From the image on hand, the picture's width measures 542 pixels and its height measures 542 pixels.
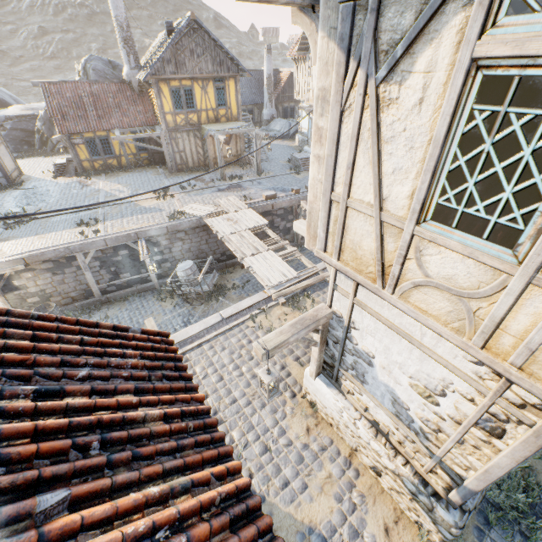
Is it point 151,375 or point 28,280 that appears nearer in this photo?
point 151,375

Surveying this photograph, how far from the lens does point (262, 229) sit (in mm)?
13219

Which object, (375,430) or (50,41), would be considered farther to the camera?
(50,41)

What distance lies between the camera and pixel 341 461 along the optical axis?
549cm

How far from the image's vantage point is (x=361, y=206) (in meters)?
3.24

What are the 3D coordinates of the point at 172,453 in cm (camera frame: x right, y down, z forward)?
(-95, 176, 261)

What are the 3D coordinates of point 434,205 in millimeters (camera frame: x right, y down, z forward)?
(1552, -625, 2580)

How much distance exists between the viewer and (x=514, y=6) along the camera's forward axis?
173cm

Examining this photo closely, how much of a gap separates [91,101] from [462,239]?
25.4m

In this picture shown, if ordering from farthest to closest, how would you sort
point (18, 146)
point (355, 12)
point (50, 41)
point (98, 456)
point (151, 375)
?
point (50, 41) > point (18, 146) > point (151, 375) > point (355, 12) > point (98, 456)

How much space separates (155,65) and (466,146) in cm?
1983

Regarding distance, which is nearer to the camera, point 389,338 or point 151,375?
point 151,375

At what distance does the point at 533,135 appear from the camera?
1874 millimetres

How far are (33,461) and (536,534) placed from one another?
23.6 ft

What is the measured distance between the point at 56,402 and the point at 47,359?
0.54 meters

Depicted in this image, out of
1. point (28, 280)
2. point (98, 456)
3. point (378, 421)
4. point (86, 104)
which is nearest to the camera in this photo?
point (98, 456)

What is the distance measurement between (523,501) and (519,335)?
4870 millimetres

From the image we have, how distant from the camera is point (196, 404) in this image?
3.39 metres

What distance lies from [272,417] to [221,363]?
77.5 inches

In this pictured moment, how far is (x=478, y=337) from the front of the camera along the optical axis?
105 inches

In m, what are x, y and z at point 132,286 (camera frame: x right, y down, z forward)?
(-7.40, 0.84, 14.49)

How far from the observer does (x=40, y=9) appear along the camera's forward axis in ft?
222

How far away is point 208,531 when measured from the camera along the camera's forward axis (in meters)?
2.16
